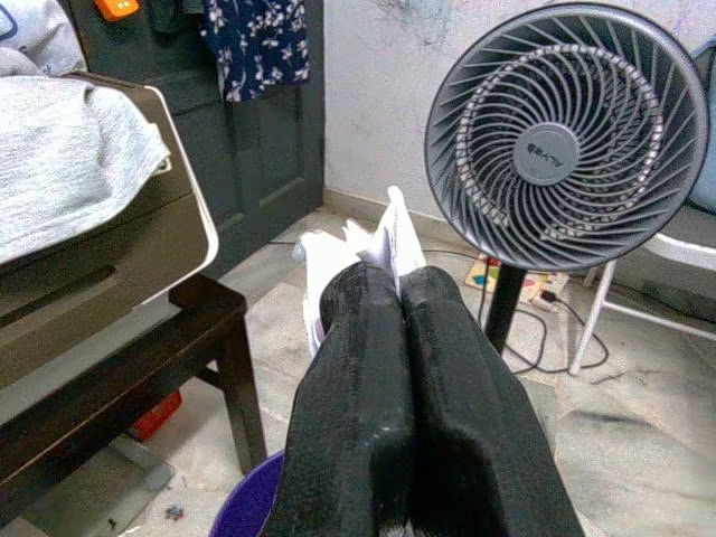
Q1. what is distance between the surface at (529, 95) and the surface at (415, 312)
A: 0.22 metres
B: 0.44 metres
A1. B

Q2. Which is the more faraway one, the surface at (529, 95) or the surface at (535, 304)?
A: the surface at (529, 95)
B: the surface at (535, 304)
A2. B

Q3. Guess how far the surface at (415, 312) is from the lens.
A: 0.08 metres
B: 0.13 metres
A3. A

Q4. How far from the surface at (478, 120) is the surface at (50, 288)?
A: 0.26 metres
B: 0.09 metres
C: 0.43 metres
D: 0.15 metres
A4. C

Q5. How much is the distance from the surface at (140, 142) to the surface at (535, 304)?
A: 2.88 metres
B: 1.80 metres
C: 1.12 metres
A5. C

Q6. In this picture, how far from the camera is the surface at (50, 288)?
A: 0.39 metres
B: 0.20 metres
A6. A

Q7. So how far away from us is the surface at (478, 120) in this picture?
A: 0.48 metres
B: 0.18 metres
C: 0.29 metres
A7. A

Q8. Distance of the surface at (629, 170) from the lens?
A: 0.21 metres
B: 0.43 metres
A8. B

